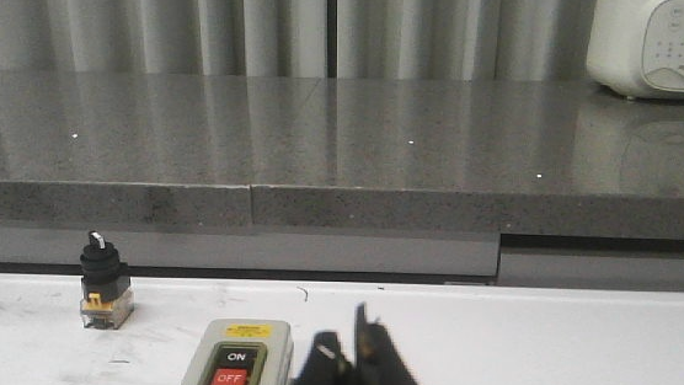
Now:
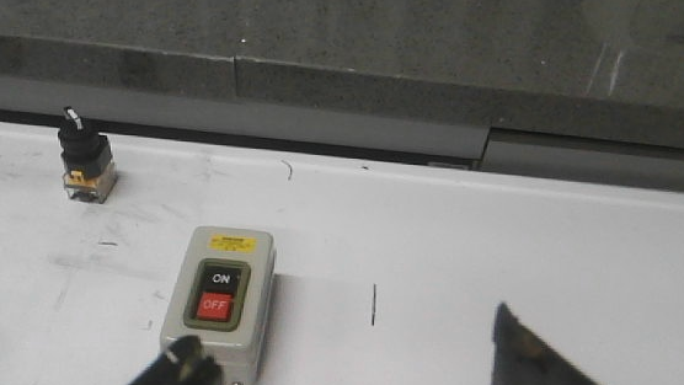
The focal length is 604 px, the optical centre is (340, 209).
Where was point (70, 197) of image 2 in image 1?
[85, 326]
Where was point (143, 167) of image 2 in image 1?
[160, 300]
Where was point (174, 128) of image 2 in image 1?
[191, 270]
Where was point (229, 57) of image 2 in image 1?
[245, 185]
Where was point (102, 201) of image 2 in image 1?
[117, 327]
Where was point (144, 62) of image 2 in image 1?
[167, 196]
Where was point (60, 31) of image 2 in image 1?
[92, 177]
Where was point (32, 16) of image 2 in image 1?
[68, 170]
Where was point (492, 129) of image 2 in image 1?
[502, 239]
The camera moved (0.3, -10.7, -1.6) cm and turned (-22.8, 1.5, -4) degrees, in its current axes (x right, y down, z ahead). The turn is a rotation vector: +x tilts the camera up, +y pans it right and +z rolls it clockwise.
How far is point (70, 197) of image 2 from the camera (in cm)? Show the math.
Match in image 1: (85, 326)
Lens distortion: small
Without the rotation = (85, 326) rotated by (22.8, -1.5, 4) degrees = (64, 63)
Parallax in y = 63 - 197 = -134 px
Pixels from centre = 63 - 209 = -146 px
Depth = (focal length · move down - pixels from centre · move ahead) / parallax = (604 · (-10.7) - (-146) · (-1.6)) / (-134) = (-6462.8 - 233.6) / (-134) = -6696.4 / (-134) = 50.0 cm
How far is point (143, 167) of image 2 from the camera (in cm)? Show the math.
Match in image 1: (160, 300)
Lens distortion: small
Without the rotation = (160, 300) rotated by (22.8, -1.5, 4) degrees = (140, 42)
Parallax in y = 42 - 167 = -125 px
Pixels from centre = 42 - 209 = -167 px
Depth = (focal length · move down - pixels from centre · move ahead) / parallax = (604 · (-10.7) - (-167) · (-1.6)) / (-125) = (-6462.8 - 267.2) / (-125) = -6730 / (-125) = 53.8 cm
